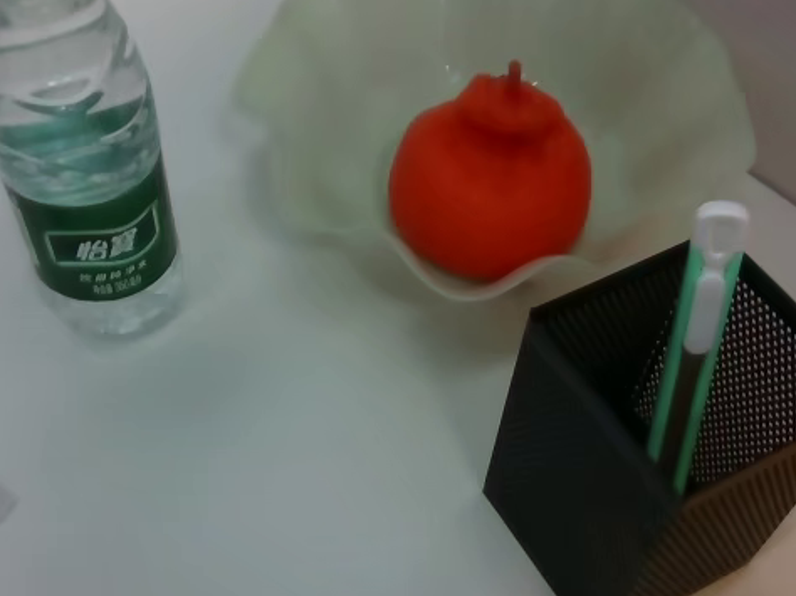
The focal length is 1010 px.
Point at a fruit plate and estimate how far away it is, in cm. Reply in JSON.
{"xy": [351, 59], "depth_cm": 48.6}
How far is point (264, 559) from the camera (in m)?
0.369
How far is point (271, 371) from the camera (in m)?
0.416
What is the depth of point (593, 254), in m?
0.440
